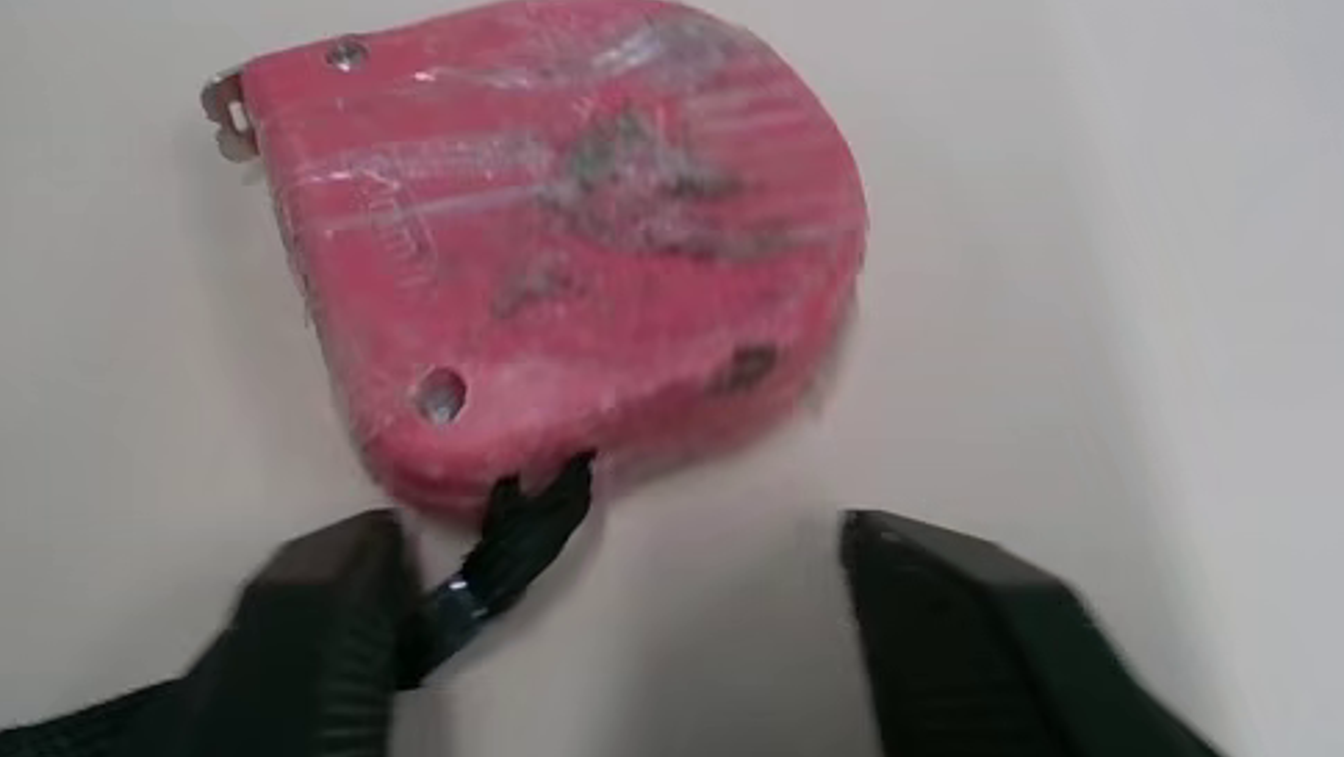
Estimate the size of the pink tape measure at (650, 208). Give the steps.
True span: about 5.7 cm
Edge pixels: (312, 315), (846, 147)
Span in the image = sqrt((846 - 312)^2 + (315 - 147)^2) = 560 px
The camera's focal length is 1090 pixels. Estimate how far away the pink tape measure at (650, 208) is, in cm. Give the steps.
Depth = focal length * true span / span in the image = 1090 * 5.7 / 560 = 11.1 cm
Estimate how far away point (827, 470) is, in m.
0.112
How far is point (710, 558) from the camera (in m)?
0.108
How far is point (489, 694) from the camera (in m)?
0.101
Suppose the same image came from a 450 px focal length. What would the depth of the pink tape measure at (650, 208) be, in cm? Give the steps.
Depth = focal length * true span / span in the image = 450 * 5.7 / 560 = 4.6 cm
